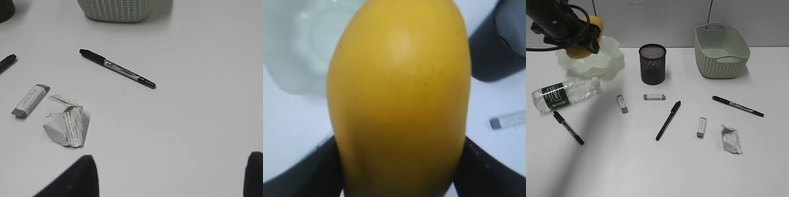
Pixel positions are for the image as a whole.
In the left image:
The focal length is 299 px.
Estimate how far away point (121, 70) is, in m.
0.46
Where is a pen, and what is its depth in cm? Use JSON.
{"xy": [117, 68], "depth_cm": 46.0}
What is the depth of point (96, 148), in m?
0.38
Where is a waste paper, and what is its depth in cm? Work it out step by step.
Pixel: (68, 126)
Endpoints: (45, 117), (87, 126)
Apparent size = √((87 - 45)² + (126 - 117)²) = 43 px
Physical size ≈ 5.2 cm
Distance = focal length × physical size / apparent size = 299 × 5.2 / 43 = 36.2 cm
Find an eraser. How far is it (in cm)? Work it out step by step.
Pixel: (29, 99)
Endpoints: (16, 117), (44, 85)
Apparent size = √((44 - 16)² + (117 - 85)²) = 43 px
Physical size ≈ 5.7 cm
Distance = focal length × physical size / apparent size = 299 × 5.7 / 43 = 39.6 cm
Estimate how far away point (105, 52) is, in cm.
48.9
